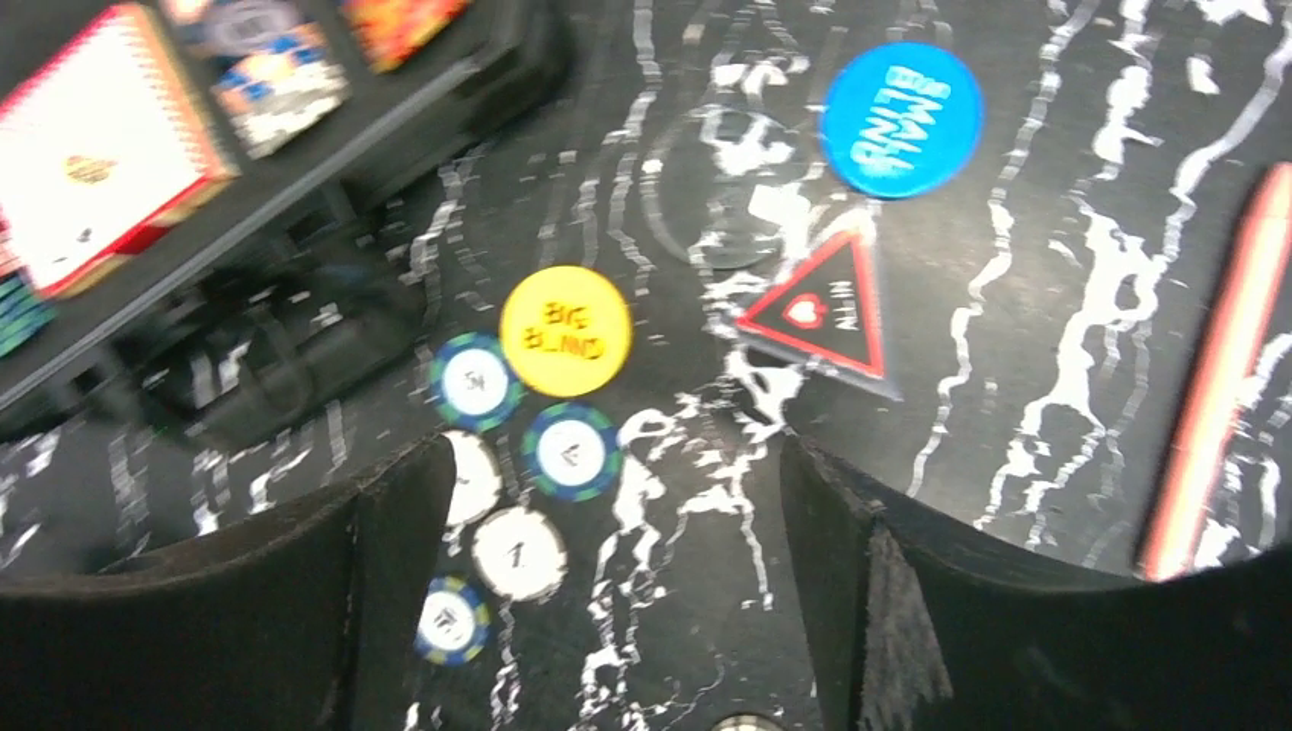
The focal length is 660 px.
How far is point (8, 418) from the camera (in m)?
0.275
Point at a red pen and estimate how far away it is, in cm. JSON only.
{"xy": [1219, 381], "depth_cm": 20.5}
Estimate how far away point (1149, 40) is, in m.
0.205
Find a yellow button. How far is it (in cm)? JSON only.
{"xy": [566, 329], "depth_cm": 25.7}
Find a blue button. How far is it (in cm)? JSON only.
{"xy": [901, 119], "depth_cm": 22.0}
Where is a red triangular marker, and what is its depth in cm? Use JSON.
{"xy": [817, 312], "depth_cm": 23.7}
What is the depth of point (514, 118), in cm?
25.5
